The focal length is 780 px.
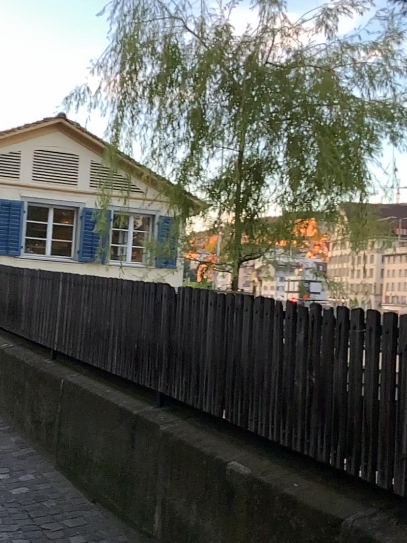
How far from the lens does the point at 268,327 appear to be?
10.9 feet

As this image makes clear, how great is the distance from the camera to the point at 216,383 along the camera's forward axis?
365 centimetres

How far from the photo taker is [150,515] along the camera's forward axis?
389 centimetres

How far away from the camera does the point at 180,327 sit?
398 cm

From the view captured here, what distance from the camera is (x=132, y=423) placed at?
13.8ft

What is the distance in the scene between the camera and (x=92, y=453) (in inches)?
183

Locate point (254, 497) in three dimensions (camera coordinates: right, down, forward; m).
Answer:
(0.20, 0.89, 3.10)

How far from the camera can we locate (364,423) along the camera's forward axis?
8.97 feet

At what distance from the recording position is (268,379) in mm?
3291

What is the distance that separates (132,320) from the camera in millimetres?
4453
